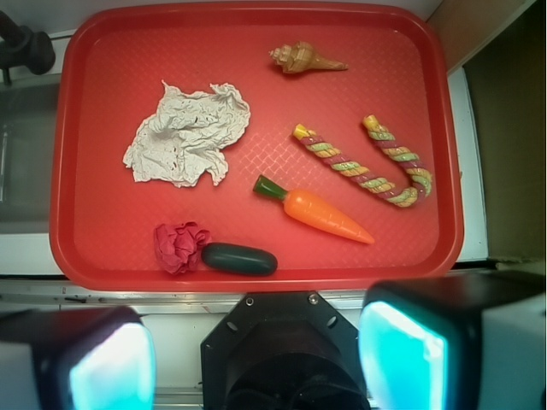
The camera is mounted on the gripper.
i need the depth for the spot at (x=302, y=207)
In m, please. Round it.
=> 0.26 m.
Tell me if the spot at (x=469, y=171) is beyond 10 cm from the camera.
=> Yep.
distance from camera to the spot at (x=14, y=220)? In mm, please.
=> 283 mm.
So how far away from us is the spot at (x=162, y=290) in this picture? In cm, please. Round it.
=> 27 cm.
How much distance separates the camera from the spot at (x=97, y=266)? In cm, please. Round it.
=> 28 cm.
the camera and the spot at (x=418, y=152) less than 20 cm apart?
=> Nope.
